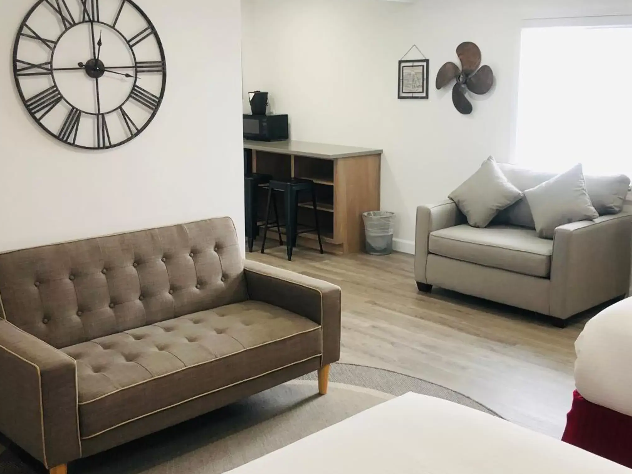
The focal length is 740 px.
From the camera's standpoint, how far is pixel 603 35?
5.14 meters

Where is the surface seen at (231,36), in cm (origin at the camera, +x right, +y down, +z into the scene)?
(-45, -107, 398)

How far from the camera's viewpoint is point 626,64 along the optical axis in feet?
16.6

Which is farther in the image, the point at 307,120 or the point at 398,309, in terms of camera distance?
the point at 307,120

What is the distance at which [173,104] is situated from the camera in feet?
12.5

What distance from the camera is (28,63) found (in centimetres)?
326

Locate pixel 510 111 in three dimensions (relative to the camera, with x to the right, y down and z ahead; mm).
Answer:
(1495, -969, 5668)

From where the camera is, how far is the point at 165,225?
387 cm

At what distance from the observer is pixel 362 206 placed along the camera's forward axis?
6.62m

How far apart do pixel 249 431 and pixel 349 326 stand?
1.48 metres

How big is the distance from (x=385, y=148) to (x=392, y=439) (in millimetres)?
4962

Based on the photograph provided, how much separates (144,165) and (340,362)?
1.48 m

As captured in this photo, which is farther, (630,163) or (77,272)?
(630,163)

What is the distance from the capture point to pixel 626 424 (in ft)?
8.69

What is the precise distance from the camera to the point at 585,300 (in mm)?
4683

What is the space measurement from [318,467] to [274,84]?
626cm

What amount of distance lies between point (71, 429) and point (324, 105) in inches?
194

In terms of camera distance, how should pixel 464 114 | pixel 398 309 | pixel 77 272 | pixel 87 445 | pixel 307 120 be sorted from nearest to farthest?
pixel 87 445 → pixel 77 272 → pixel 398 309 → pixel 464 114 → pixel 307 120

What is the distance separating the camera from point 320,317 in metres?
3.49

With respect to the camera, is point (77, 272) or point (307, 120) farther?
point (307, 120)

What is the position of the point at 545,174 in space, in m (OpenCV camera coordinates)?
(1.62, -0.44, 5.19)

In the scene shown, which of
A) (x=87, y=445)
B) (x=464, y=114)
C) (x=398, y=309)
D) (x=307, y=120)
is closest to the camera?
(x=87, y=445)

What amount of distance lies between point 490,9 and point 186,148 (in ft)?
9.73
